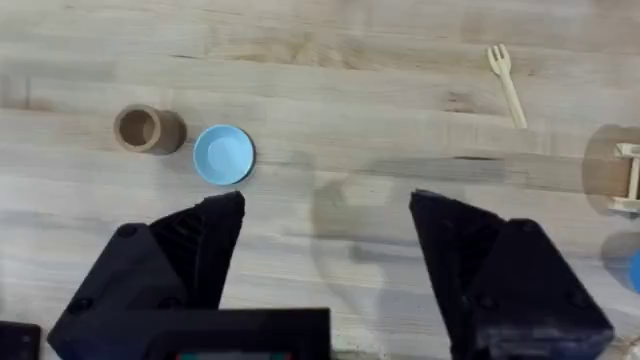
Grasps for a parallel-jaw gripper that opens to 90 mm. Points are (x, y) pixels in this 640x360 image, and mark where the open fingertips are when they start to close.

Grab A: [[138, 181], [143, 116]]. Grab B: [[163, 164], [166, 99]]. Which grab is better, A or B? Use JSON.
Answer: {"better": "B", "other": "finger_hits_object"}

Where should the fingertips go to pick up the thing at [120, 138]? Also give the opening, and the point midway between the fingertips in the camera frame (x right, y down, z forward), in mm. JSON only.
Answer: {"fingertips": [[143, 161], [159, 101]], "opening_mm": 78, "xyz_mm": [-218, -54, 460]}

